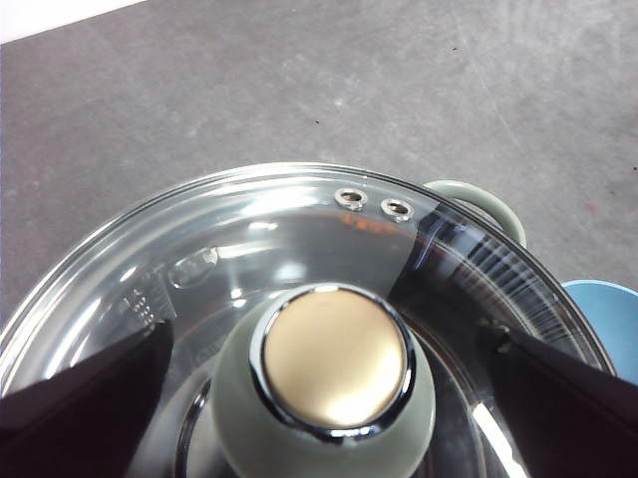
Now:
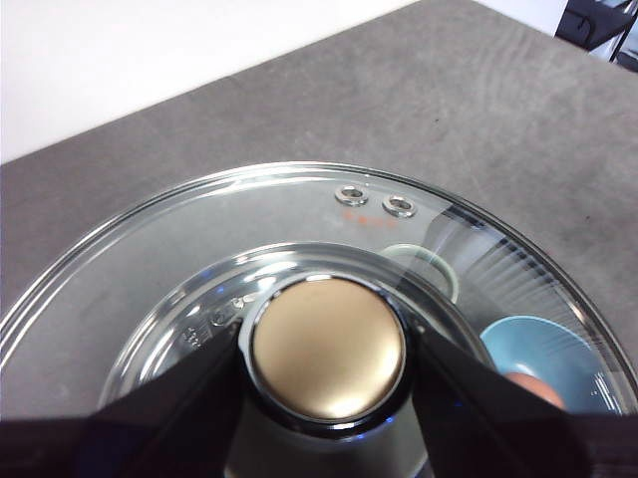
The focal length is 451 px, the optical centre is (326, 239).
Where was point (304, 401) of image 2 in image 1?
moved
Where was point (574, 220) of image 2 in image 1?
[620, 171]
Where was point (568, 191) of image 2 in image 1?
[611, 137]
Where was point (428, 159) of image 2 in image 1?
[445, 93]
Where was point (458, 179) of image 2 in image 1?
[482, 118]
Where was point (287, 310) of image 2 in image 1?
moved
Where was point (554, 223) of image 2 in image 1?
[598, 174]
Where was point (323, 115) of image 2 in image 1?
[318, 35]
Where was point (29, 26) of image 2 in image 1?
out of view
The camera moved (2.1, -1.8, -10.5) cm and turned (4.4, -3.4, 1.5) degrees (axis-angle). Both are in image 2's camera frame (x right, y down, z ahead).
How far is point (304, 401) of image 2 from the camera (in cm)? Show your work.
Match in image 1: it moved, so can't triangulate
Estimated depth ≈ 9.8 cm
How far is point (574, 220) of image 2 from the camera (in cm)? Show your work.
Match in image 1: (620, 171)
Lens distortion: small
Without the rotation = (620, 171) rotated by (-4.4, 3.4, -1.5) degrees = (655, 196)
Shift in x = 655 - 574 = 81 px
Pixels from centre = 655 - 326 = 329 px
Depth = (focal length * move right - pixels from centre * move ahead) / shift = (451 * 2.1 - 329 * (-10.5)) / 81 = (947.1 - (-3454.5)) / 81 = 4401.6 / 81 = 54.3 cm
